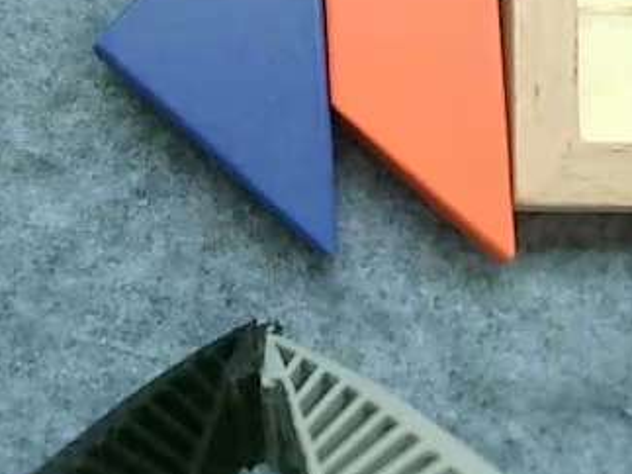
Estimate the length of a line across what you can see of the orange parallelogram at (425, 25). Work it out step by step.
Real span ≈ 2.5 cm
Opposite edges: (326, 32), (498, 20)
Span in pixels = √((498 - 326)² + (32 - 20)²) = 172 px
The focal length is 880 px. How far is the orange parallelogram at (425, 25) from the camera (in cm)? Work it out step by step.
Distance from the camera = focal length × real span / span in pixels = 880 × 2.5 / 172 = 12.8 cm
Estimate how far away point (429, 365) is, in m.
0.131
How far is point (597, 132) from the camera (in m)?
0.130
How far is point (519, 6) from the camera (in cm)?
12.8
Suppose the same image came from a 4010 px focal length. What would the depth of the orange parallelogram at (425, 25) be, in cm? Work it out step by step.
Distance from the camera = focal length × real span / span in pixels = 4010 × 2.5 / 172 = 58.3 cm
